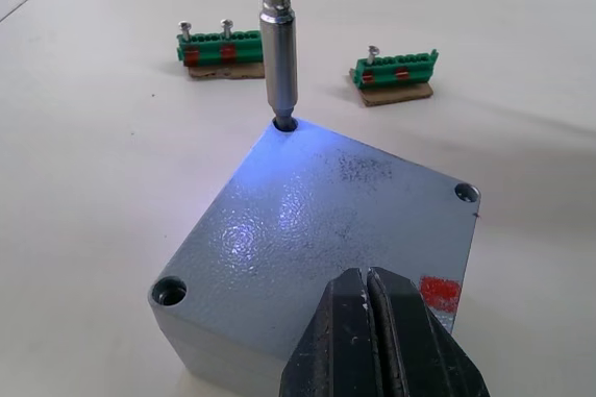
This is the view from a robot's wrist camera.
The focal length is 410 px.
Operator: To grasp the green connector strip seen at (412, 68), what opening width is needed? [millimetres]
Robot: 14 mm.
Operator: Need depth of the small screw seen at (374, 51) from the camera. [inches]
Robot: 7.9 in.
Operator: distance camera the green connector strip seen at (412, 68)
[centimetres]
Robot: 21.3 cm.
